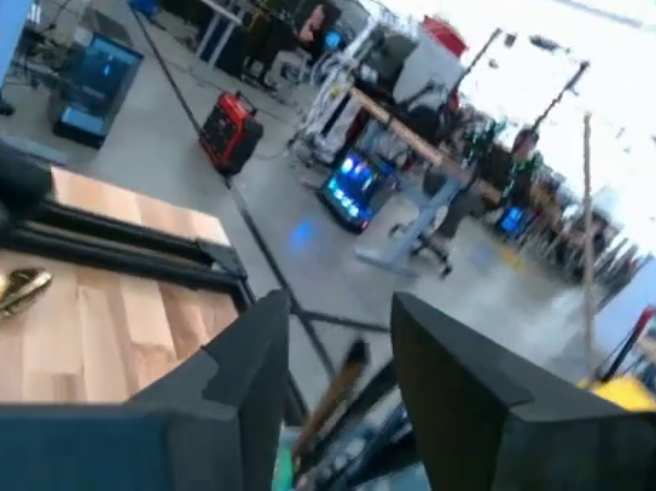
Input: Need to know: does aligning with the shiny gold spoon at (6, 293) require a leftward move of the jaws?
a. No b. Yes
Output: b
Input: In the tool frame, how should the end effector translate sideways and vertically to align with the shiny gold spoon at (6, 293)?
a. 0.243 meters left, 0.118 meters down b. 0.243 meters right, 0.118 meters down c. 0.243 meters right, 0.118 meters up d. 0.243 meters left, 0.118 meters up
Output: a
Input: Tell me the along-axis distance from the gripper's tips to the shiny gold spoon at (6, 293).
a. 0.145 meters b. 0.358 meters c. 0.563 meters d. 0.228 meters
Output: d
